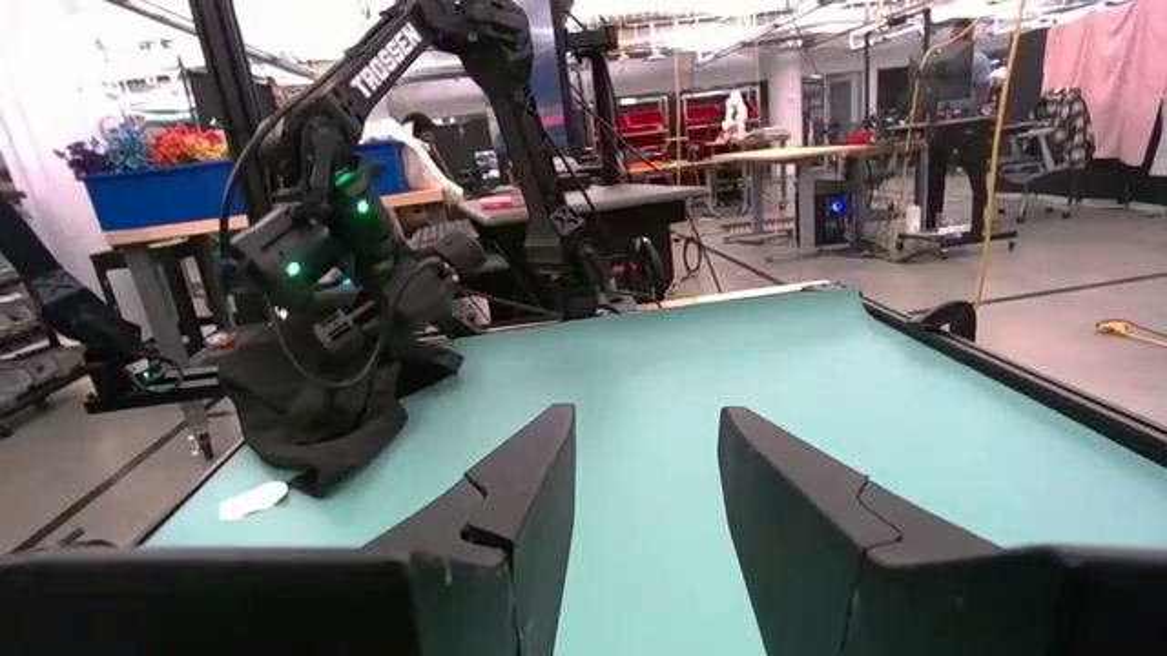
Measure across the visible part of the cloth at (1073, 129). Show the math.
Physical span ≈ 53.5 cm
Opposite edges: (1047, 93), (1092, 155)
Apparent span = √((1092 − 1047)² + (155 − 93)²) = 77 px
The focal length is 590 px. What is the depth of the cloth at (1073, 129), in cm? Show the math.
Distance = focal length × physical span ÷ apparent span = 590 × 53.5 ÷ 77 = 409.9 cm
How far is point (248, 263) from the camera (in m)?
0.463
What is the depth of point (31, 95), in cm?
323.0
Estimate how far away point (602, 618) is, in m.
0.305
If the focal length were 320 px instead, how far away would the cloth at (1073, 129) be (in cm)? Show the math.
Distance = focal length × physical span ÷ apparent span = 320 × 53.5 ÷ 77 = 222.3 cm
